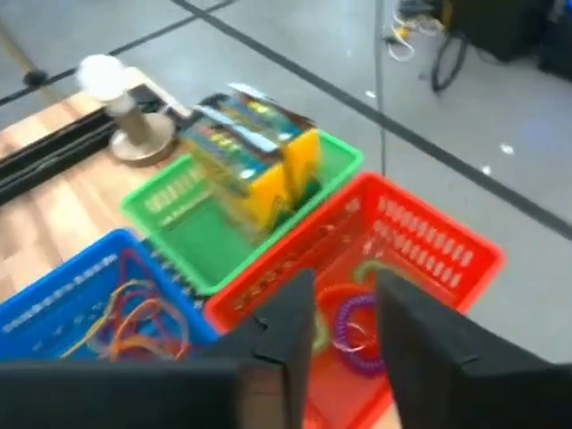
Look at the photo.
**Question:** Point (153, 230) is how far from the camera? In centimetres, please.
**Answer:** approx. 27.0 cm

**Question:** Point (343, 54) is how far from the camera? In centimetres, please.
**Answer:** approx. 224.0 cm

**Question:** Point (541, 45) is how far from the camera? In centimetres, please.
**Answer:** approx. 193.2 cm

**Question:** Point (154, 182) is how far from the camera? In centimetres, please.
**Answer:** approx. 29.8 cm

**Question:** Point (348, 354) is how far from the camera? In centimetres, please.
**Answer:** approx. 24.6 cm

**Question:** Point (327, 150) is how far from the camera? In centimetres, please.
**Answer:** approx. 30.2 cm

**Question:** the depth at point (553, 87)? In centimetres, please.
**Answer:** approx. 183.5 cm

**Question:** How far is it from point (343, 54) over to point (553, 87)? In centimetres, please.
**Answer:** approx. 112.8 cm

